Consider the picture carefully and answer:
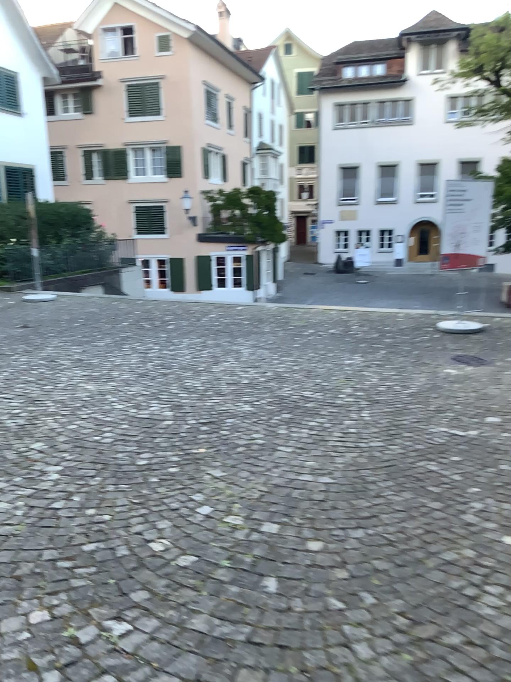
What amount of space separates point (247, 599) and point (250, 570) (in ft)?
0.64

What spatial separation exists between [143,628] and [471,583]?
124 cm

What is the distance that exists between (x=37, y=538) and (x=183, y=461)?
1.07m

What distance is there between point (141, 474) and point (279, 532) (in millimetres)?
993

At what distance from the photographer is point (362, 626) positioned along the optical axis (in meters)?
1.91

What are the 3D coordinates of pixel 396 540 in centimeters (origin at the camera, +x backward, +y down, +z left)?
(-249, 91, -63)

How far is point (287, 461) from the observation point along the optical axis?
343 cm

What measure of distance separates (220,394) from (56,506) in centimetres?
229

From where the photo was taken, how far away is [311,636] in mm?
1856

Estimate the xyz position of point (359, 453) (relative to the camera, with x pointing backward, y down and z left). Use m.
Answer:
(-3.59, 0.76, -0.67)

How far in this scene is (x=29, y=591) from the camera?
2.09 meters

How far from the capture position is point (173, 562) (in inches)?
90.5

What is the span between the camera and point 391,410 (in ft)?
15.0

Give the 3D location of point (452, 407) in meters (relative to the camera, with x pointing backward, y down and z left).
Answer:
(-4.66, 0.61, -1.64)

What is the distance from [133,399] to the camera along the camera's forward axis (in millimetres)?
4754

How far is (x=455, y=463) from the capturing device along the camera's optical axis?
11.3 ft

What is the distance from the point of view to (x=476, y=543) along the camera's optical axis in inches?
97.6
